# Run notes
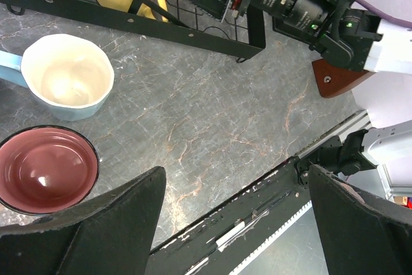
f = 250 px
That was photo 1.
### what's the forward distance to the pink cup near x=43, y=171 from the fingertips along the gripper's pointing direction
9.2 cm

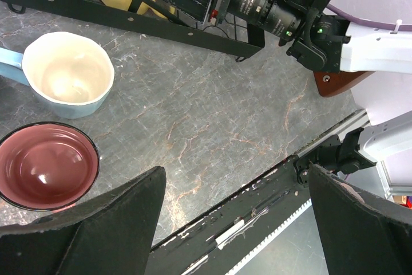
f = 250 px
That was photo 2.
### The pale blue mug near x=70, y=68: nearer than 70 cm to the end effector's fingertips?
yes

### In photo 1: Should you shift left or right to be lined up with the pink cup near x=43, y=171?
left

